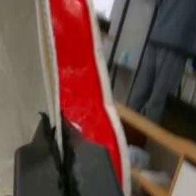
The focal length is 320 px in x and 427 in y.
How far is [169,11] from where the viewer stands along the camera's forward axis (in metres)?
2.792

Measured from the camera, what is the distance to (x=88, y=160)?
0.112 meters

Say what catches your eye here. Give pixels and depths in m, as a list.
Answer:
- cup (0, 86): 0.147 m

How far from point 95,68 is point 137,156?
6.117 feet

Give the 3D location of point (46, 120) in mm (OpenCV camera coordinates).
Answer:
(-21, 7, 129)

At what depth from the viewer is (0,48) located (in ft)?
0.468

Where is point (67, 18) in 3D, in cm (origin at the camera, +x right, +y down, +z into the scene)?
(-1.7, -3.0, 17.0)

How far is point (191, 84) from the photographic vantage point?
3488 mm

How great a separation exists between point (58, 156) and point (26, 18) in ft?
0.161

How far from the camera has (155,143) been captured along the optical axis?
2.060 m

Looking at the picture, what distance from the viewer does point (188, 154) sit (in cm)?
173.0

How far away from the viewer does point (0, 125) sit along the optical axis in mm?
152

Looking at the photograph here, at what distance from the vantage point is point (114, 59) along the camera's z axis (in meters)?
4.098
